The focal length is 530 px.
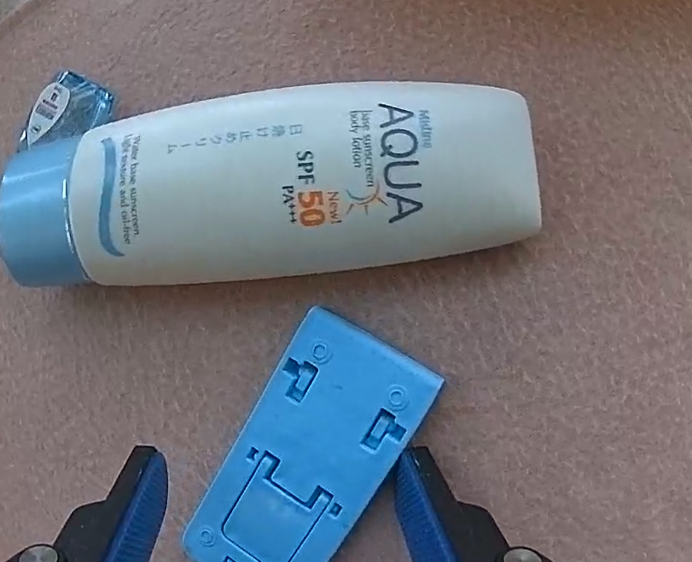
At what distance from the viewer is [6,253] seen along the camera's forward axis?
12.6 cm

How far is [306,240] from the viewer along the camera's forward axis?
11.9 cm

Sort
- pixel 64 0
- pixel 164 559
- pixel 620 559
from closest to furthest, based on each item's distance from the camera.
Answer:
pixel 620 559
pixel 164 559
pixel 64 0

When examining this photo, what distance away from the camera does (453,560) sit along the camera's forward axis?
7.8cm

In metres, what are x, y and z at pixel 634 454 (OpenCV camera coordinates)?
(0.074, 0.041, 0.113)

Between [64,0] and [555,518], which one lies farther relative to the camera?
[64,0]

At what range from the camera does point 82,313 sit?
0.148 metres

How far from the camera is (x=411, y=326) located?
13.0 cm

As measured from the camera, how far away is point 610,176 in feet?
0.414

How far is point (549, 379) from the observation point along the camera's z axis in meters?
0.121

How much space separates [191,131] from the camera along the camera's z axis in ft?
0.389

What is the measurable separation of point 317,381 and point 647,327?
85mm

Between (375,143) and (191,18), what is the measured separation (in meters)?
0.096

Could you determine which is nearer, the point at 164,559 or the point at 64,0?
the point at 164,559

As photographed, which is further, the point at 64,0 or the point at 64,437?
the point at 64,0

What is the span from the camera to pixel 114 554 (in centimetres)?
7.4

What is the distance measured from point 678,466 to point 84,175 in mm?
170

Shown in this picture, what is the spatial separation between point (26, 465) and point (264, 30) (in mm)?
162

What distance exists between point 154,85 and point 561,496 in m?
0.171

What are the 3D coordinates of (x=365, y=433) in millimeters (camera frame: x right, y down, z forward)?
(5, 36, 121)

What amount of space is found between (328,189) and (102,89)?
9.2 centimetres

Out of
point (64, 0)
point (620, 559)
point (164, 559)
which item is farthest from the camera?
point (64, 0)

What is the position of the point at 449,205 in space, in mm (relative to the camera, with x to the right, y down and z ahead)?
(23, -17, 115)
